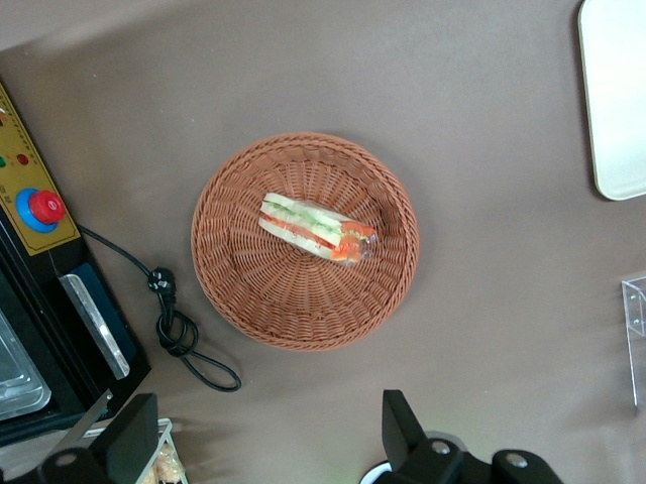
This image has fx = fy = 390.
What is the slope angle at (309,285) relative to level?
1°
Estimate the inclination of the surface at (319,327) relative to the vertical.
35°
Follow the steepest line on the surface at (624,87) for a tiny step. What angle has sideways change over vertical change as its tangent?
90°
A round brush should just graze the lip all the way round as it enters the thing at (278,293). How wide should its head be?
271 millimetres
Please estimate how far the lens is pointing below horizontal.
75°
